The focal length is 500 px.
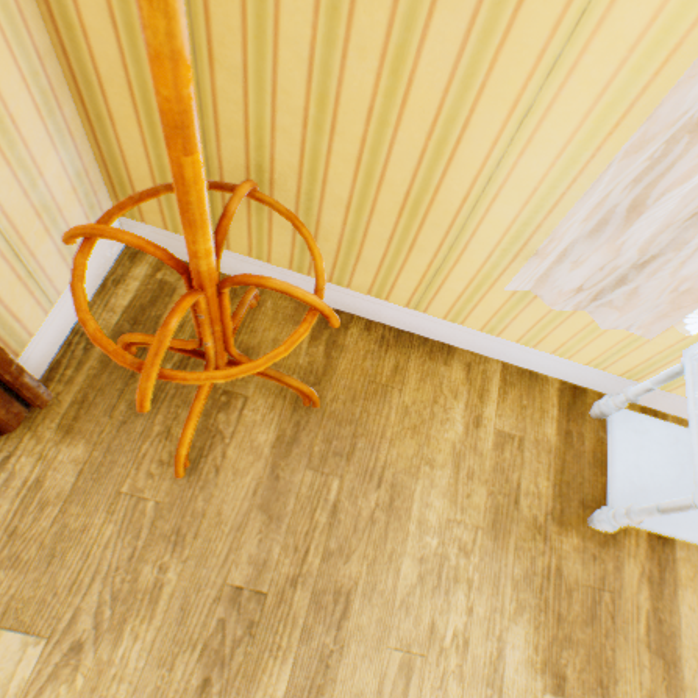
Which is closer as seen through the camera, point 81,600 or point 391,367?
point 81,600

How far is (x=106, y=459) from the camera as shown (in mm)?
1772

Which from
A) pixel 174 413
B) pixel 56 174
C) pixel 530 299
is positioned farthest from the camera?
pixel 174 413

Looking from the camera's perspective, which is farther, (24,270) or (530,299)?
(530,299)

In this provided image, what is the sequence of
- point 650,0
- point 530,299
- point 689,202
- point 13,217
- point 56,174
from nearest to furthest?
point 650,0, point 689,202, point 13,217, point 56,174, point 530,299

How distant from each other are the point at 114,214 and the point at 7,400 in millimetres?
740

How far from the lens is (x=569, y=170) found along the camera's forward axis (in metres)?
1.21

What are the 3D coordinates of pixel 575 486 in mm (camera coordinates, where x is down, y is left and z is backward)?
(553, -925, -1967)

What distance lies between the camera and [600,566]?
185 centimetres

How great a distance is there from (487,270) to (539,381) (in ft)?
2.41

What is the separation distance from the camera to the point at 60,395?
1834mm

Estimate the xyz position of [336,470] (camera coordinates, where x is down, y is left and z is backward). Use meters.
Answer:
(0.44, 0.03, -1.86)

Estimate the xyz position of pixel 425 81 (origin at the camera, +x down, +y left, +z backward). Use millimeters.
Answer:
(-624, -181, -1115)

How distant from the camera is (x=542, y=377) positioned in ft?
7.05

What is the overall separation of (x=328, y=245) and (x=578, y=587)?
1.55 metres

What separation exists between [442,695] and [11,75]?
2.10 metres

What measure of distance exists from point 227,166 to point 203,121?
0.53 feet

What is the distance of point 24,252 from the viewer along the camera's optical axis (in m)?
1.54

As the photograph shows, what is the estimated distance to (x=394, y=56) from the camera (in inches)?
42.7

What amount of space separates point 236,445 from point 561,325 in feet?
4.16

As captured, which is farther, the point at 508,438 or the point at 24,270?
the point at 508,438

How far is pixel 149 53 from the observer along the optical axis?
0.72m

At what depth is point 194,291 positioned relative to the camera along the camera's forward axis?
1.25 meters
